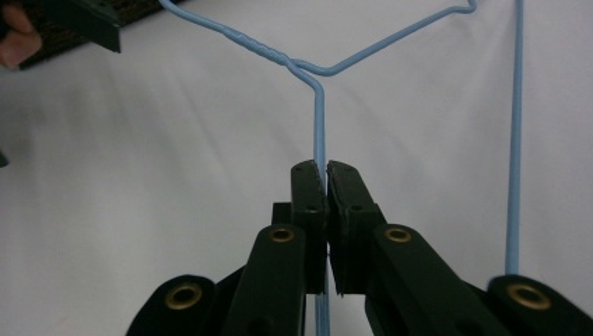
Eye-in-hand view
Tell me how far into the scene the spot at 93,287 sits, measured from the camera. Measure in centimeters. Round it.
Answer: Roughly 17 centimeters.
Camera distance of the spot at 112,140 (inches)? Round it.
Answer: Roughly 9 inches.
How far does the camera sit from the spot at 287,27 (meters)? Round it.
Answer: Roughly 0.26 meters.
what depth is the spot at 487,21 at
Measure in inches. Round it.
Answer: Roughly 9 inches.
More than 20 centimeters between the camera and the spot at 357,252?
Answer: No.
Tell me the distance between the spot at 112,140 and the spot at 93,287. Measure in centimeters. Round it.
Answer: Roughly 10 centimeters.
